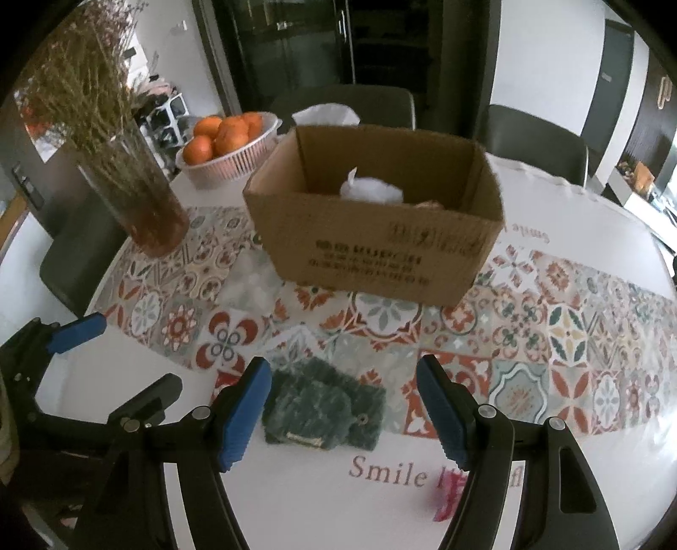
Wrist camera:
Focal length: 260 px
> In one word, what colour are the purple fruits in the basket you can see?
Orange
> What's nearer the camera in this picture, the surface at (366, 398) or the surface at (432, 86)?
The surface at (366, 398), it seems.
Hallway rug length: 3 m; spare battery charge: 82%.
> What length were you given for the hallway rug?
3 m
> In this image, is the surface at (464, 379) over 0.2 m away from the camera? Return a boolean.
true
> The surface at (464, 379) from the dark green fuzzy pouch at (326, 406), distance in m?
I'd say 0.155 m.
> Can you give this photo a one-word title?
Tabletop
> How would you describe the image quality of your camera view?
The view is slightly soft and muted, with dark rounded corners.
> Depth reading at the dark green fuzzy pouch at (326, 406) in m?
Depth: 0.236 m.
